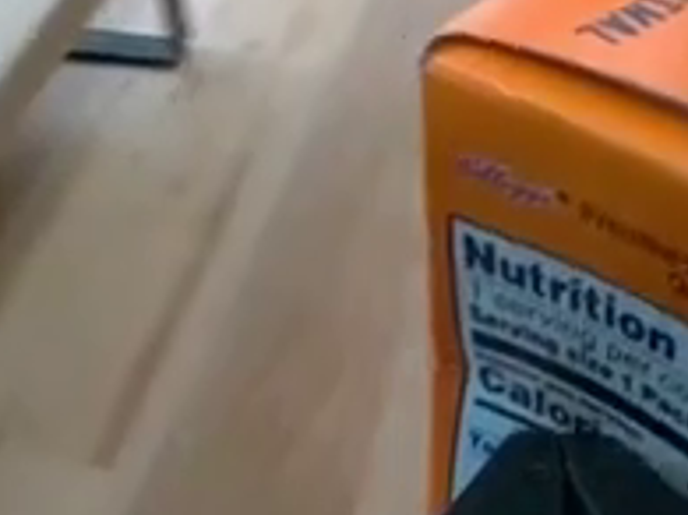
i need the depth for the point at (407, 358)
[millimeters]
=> It's about 222 millimeters away.
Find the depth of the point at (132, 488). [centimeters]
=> The depth is 20.5 centimeters.
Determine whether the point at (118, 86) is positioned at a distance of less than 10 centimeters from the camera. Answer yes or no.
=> no
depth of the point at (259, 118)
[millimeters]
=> About 279 millimeters.
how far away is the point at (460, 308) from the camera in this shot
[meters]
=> About 0.100 meters from the camera.
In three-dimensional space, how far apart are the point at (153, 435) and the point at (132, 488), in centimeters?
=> Close to 1.2 centimeters.
